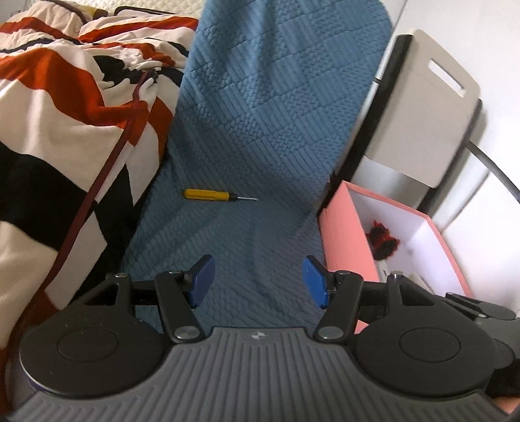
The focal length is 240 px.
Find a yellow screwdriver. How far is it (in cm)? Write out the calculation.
Location: (192, 194)
Edge pixels: (183, 193), (257, 198)
Size in pixels = √((257 - 183)² + (198 - 193)²) = 74 px
Real size ≈ 16.5 cm
Depth = focal length × real size / size in pixels = 240 × 16.5 / 74 = 53.5 cm
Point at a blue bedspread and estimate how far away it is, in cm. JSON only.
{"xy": [279, 76], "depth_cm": 40.8}
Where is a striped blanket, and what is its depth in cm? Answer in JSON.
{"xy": [89, 90], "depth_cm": 27.0}
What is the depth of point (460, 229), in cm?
54.8
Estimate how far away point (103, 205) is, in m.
0.268
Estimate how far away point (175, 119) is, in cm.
43.0
